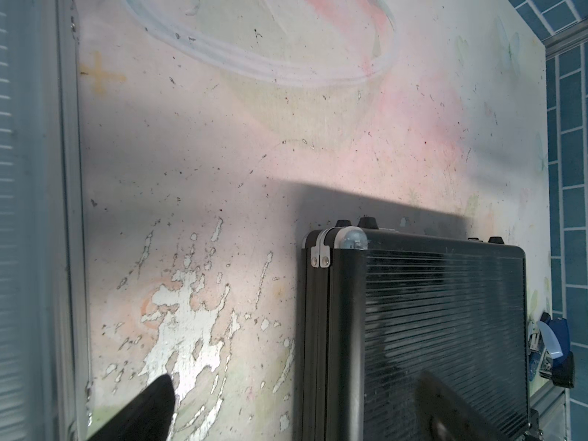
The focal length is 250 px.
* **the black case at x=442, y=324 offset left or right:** 12.4 cm to the right.
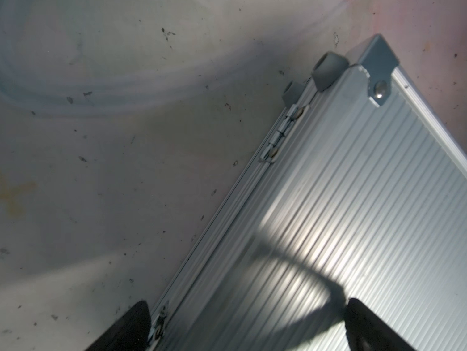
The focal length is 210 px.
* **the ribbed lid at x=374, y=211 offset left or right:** 5.5 cm to the right.
